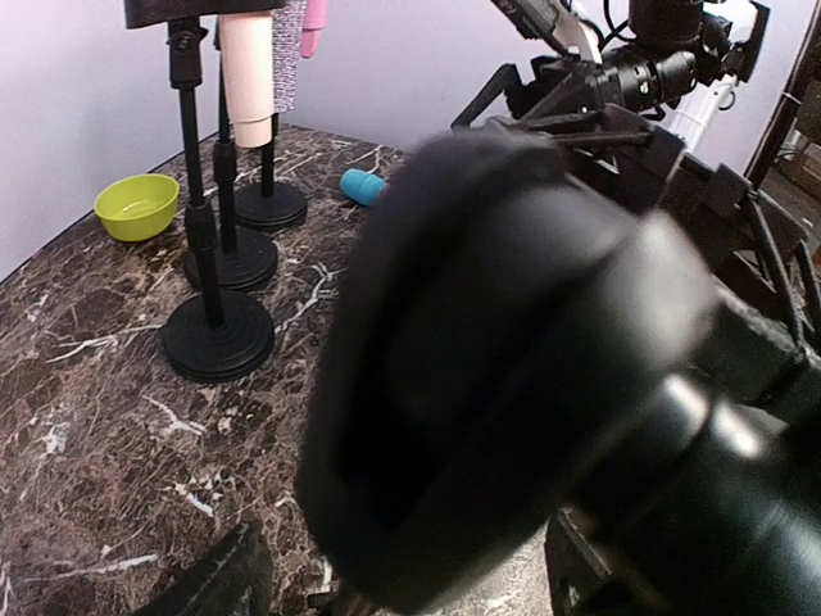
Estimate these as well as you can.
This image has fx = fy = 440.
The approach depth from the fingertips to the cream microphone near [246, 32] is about 20.0cm.
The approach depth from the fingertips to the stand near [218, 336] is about 27.2cm.
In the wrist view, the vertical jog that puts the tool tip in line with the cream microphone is 15.0cm up.
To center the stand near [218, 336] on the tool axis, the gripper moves 16.9cm to the left and 8.9cm down.
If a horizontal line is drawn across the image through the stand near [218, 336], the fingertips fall below it.
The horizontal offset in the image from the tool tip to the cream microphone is 9.4cm to the left.
